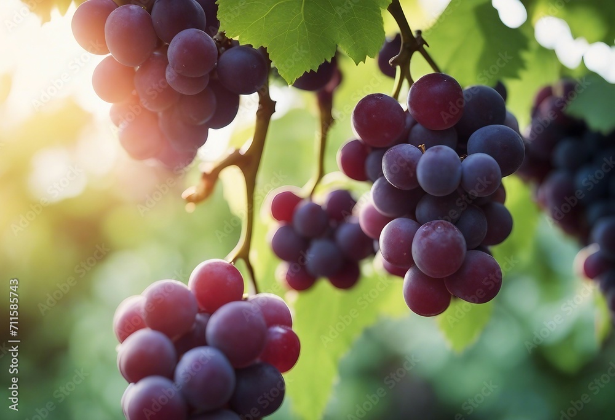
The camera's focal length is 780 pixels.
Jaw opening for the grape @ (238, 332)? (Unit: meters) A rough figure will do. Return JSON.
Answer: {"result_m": 0.02}
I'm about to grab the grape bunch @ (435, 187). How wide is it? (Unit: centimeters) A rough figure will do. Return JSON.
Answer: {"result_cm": 8}
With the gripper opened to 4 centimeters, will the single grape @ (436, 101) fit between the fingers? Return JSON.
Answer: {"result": true}
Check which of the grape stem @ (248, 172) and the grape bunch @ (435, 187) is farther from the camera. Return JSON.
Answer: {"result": "grape stem"}
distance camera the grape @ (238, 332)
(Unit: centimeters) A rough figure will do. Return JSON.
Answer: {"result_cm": 27}
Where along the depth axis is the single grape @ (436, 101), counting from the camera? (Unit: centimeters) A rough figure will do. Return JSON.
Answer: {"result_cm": 27}
